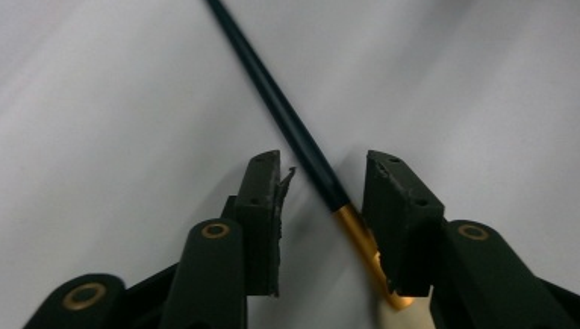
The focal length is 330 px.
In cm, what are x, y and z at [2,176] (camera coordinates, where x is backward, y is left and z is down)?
(-11.4, 9.9, 0.4)

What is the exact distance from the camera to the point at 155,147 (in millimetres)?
115

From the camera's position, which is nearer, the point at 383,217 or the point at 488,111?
the point at 383,217

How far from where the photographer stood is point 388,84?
0.117 meters

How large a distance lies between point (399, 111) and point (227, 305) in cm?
9.1

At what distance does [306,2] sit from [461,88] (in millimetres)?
66

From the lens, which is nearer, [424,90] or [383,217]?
[383,217]

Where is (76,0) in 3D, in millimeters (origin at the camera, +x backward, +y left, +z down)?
(-126, 82, -63)

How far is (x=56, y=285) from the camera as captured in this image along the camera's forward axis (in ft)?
0.353

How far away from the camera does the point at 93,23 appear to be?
0.406 feet

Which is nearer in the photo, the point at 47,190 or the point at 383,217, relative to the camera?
the point at 383,217

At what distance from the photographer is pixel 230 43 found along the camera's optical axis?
12.0cm

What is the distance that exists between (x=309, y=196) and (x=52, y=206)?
87 mm

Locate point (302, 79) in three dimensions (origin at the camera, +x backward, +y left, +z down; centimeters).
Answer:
(-11.8, -0.4, -3.1)

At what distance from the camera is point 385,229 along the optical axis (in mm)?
79

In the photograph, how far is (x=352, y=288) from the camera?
0.106 metres

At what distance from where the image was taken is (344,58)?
0.119m

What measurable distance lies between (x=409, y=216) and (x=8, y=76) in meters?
0.145

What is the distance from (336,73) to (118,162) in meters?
0.083

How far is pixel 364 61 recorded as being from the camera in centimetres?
11.9
